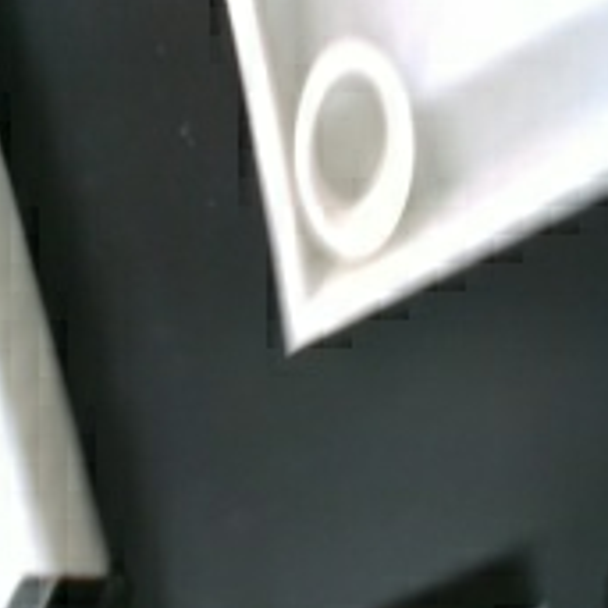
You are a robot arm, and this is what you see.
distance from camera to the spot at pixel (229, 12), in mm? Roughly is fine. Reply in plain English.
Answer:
Relative to the camera, the spot at pixel (229, 12) sits at a depth of 176 millimeters.
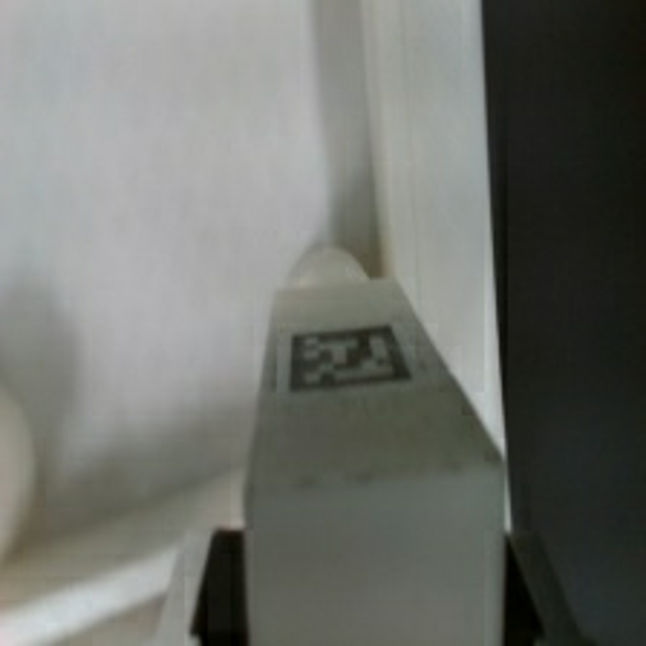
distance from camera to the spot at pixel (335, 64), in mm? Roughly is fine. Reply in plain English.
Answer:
Relative to the camera, the spot at pixel (335, 64) sits at a depth of 143 millimeters.
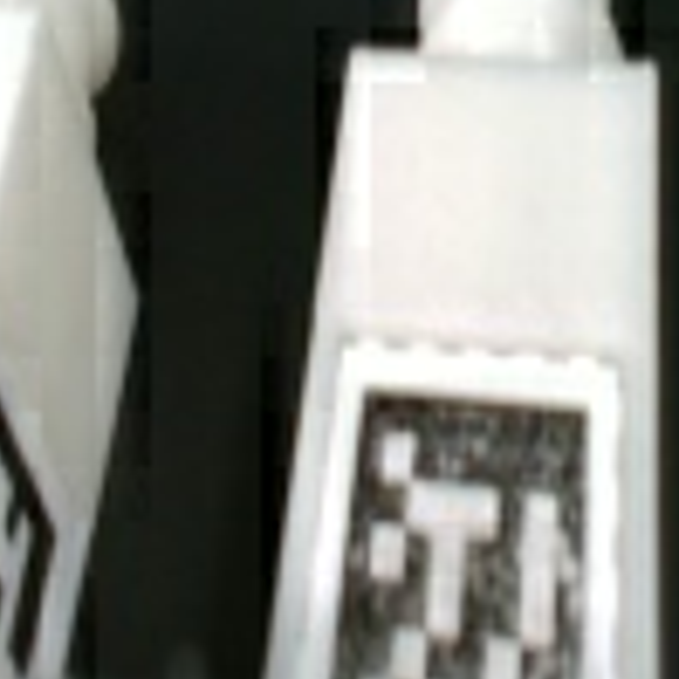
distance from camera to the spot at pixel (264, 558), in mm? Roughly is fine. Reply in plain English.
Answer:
Relative to the camera, the spot at pixel (264, 558) sits at a depth of 126 millimeters.
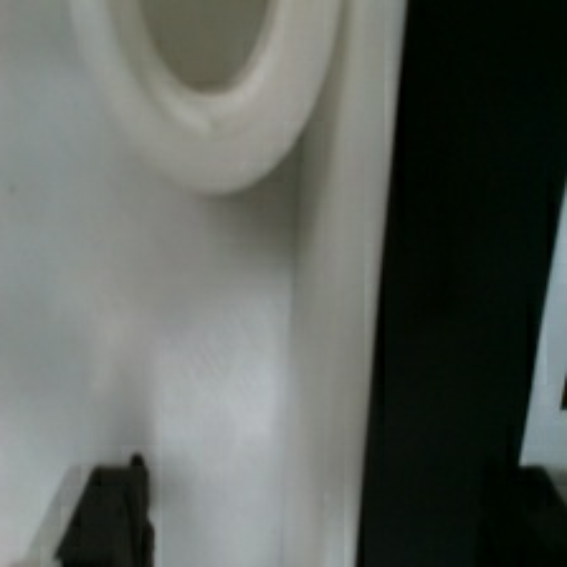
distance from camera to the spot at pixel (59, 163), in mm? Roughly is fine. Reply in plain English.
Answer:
Relative to the camera, the spot at pixel (59, 163) sits at a depth of 76 millimeters.
